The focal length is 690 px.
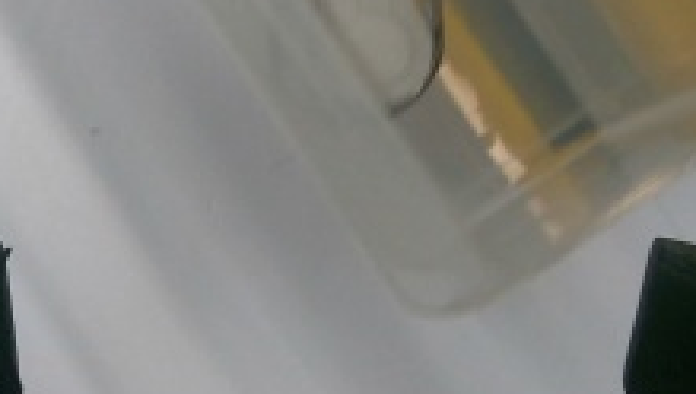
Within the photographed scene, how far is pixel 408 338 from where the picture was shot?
0.30 metres

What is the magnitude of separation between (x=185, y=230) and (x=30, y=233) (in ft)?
0.21

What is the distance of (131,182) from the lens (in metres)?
0.29

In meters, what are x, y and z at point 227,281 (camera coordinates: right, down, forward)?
(-0.052, 0.036, 0.288)

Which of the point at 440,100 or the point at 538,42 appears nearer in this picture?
the point at 538,42

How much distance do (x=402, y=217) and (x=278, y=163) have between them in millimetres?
58

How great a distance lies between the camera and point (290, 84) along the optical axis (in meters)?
0.30

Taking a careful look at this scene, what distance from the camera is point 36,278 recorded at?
27.4 cm

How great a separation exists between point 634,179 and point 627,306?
2.23 inches

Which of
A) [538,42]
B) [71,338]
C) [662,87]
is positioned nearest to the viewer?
[662,87]

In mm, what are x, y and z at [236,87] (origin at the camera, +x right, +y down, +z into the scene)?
(-49, -47, 300)

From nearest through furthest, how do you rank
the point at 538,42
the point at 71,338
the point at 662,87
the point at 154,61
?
the point at 662,87 → the point at 538,42 → the point at 71,338 → the point at 154,61

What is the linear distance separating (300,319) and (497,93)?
0.12 metres

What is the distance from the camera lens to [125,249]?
282 mm

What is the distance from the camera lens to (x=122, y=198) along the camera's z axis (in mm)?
285

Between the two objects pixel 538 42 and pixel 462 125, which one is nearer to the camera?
pixel 538 42

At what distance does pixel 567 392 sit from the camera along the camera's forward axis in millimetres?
306

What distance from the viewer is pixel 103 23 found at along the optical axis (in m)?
0.29

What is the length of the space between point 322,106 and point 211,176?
0.188 ft

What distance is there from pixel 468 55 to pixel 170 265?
0.15 m

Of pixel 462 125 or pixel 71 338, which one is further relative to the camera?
pixel 462 125

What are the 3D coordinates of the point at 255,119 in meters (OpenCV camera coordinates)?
(-0.041, -0.033, 0.300)

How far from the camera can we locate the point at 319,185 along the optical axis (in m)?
0.30
